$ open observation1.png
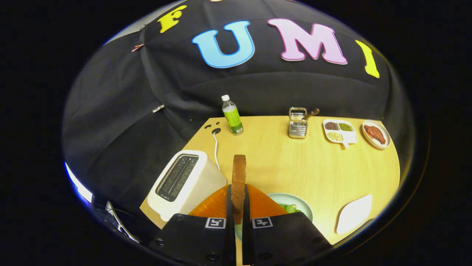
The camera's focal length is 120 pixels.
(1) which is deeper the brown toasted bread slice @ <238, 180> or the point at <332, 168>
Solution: point at <332, 168>
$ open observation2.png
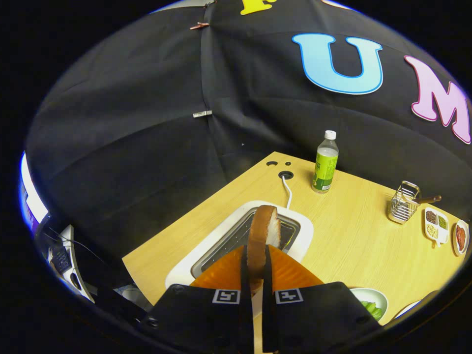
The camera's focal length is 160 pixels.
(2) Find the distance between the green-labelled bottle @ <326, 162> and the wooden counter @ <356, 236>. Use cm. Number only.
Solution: 24.3
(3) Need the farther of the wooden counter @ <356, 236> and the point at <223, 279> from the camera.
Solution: wooden counter @ <356, 236>
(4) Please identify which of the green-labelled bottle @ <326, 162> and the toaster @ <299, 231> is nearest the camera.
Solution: toaster
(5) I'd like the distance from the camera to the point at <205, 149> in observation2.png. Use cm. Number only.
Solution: 79.7
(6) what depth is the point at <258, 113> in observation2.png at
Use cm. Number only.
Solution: 69.8
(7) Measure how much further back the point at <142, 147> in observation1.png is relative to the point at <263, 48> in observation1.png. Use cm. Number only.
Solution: 21.6
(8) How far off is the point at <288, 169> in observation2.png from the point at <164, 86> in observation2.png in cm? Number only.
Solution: 66.3
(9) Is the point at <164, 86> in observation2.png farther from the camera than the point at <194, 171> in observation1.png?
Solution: yes
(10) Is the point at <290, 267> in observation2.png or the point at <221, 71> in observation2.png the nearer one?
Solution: point at <290, 267> in observation2.png
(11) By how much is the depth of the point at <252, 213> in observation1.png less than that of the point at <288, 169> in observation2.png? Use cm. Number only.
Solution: 52.1
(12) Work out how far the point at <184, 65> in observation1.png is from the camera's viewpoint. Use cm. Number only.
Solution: 56.7
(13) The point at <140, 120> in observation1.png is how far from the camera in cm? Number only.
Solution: 59.9
